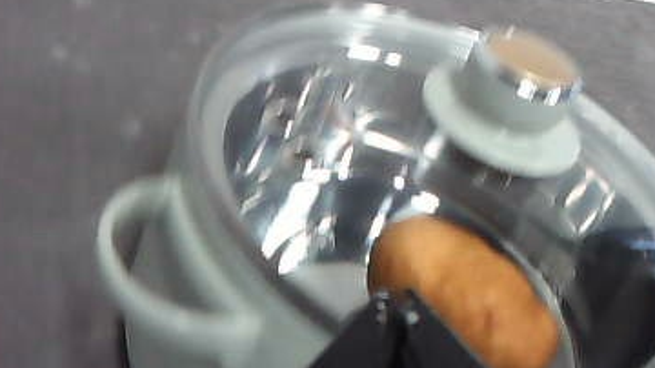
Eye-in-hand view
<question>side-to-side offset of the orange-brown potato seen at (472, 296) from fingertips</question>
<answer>right: 32 millimetres</answer>
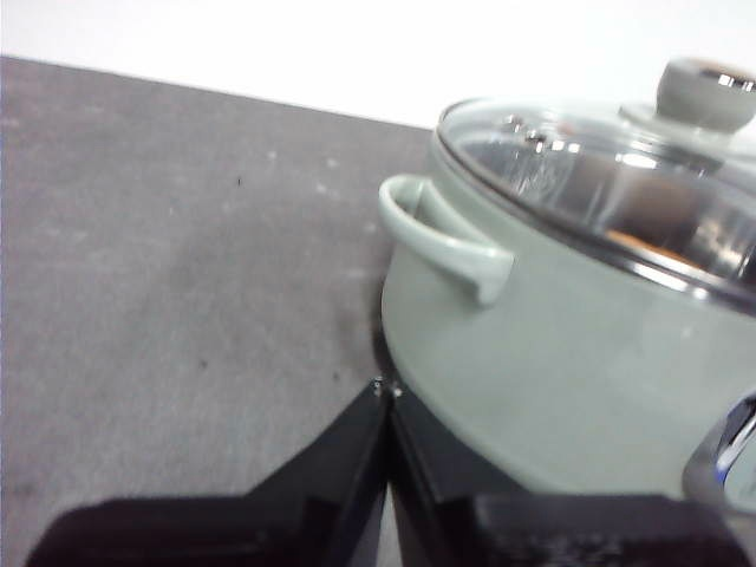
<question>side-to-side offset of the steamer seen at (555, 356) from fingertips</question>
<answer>right: 66 millimetres</answer>
